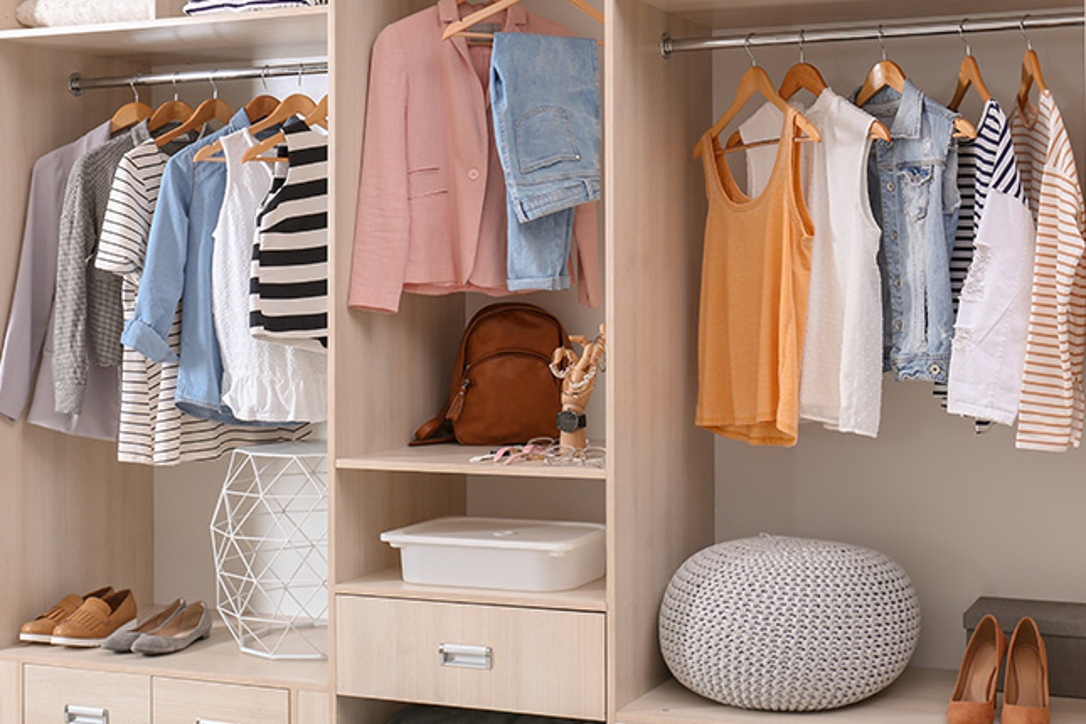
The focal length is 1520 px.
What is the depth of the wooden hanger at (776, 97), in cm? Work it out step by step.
Edges: (692, 153), (815, 129)
Physical size parallel to the image plane ~ 25.4 cm
Size in the image = sqrt((815 - 692)**2 + (153 - 129)**2) = 125 px
Distance = focal length * physical size / size in the image = 1520 * 25.4 / 125 = 308.9 cm
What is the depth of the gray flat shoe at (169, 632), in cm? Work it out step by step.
Edges: (141, 654), (211, 609)
Physical size parallel to the image plane ~ 18.2 cm
Size in the image = sqrt((211 - 141)**2 + (654 - 609)**2) = 83 px
Distance = focal length * physical size / size in the image = 1520 * 18.2 / 83 = 333.3 cm
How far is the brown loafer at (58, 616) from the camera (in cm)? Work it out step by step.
Edges: (23, 642), (109, 585)
Physical size parallel to the image plane ~ 22.6 cm
Size in the image = sqrt((109 - 23)**2 + (642 - 585)**2) = 103 px
Distance = focal length * physical size / size in the image = 1520 * 22.6 / 103 = 333.5 cm
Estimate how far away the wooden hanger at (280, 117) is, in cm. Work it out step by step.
Edges: (241, 159), (329, 97)
Physical size parallel to the image plane ~ 23.1 cm
Size in the image = sqrt((329 - 241)**2 + (159 - 97)**2) = 108 px
Distance = focal length * physical size / size in the image = 1520 * 23.1 / 108 = 325.1 cm
